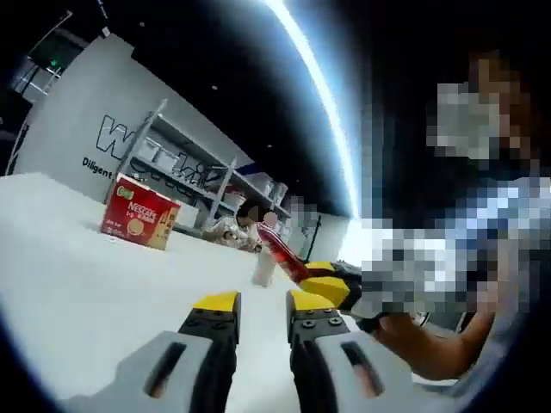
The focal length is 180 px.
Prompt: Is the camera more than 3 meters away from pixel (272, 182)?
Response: Yes

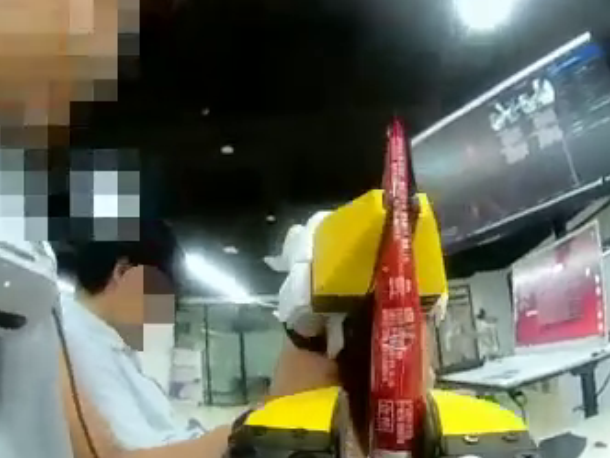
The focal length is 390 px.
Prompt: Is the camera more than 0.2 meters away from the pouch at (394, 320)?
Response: No

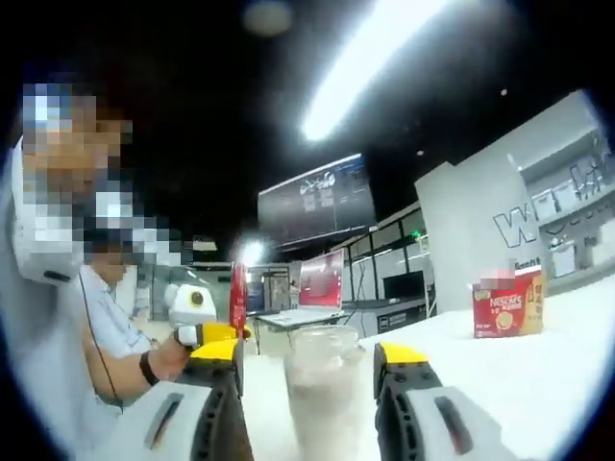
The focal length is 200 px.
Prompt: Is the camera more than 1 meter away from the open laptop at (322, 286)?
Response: No

